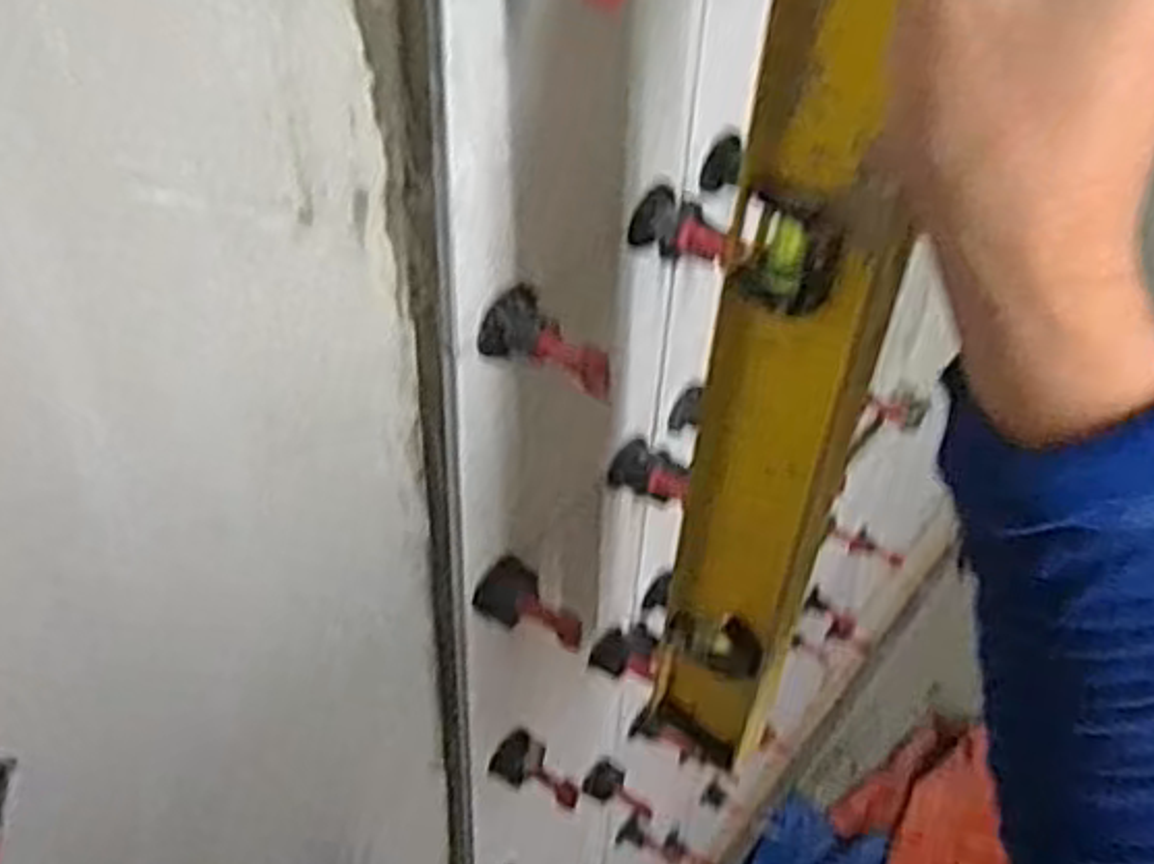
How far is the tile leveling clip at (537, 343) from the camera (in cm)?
44.8
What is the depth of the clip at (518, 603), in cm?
55.1
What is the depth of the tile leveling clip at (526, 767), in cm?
65.7
